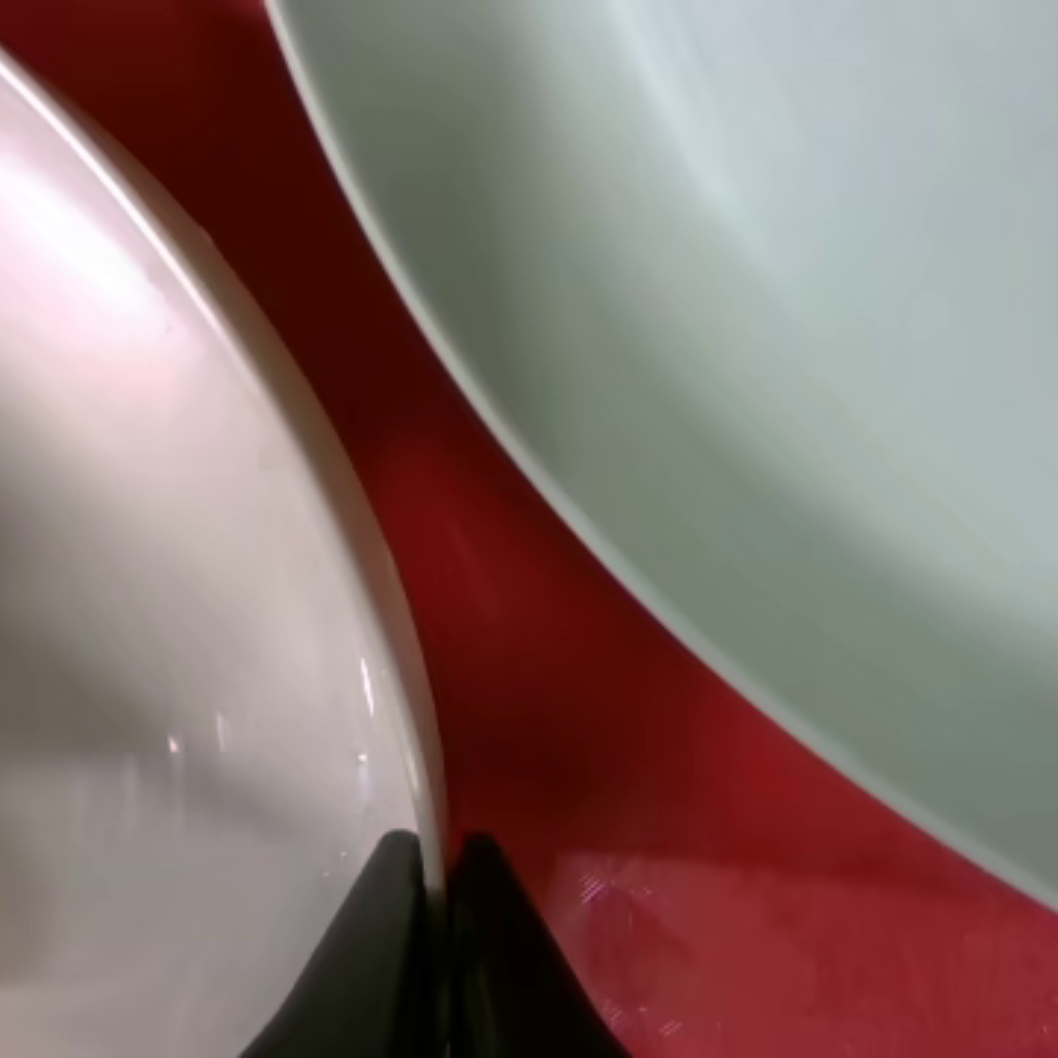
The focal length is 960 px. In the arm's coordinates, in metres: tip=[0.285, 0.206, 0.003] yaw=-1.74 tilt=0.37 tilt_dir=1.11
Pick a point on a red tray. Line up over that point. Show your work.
Red tray: pixel (686, 794)
Going straight down, the gripper lands at: (477, 803)
Offset right in the image ≈ 0.022 m
Offset up in the image ≈ 0.006 m
Image right, in the arm's axes = (cos(yaw), sin(yaw)) = (cos(-1.74), sin(-1.74)) = (-0.168, -0.986)
Image up, in the arm's axes = (-sin(yaw), cos(yaw)) = (0.986, -0.168)
Move = offset right · image right + offset up · image up = 0.022 · (-0.168, -0.986) + 0.006 · (0.986, -0.168) = (0.002, -0.023) m
Goal = tip + move = (0.285, 0.206) + (0.002, -0.023) = (0.287, 0.183) m
Length of the move = √(0.002² + (-0.023)²) = 0.023 m
Lined up before the move (within 0.02 m)? 0.023 ≥ 0.02, so no
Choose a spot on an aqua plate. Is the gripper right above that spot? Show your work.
Aqua plate: pixel (918, 324)
Going straight down, the gripper lands at: (477, 803)
Offset right in the image ≈ 0.036 m
Offset up in the image ≈ 0.055 m
Image right, in the arm's axes = (cos(yaw), sin(yaw)) = (cos(-1.74), sin(-1.74)) = (-0.168, -0.986)
Image up, in the arm's axes = (-sin(yaw), cos(yaw)) = (0.986, -0.168)
Move = offset right · image right + offset up · image up = 0.036 · (-0.168, -0.986) + 0.055 · (0.986, -0.168) = (0.048, -0.045) m
Goal = tip + move = (0.285, 0.206) + (0.048, -0.045) = (0.333, 0.161) m
Length of the move = √(0.048² + (-0.045)²) = 0.066 m
Lined up (within 0.02 m)? 0.066 ≥ 0.02, so no
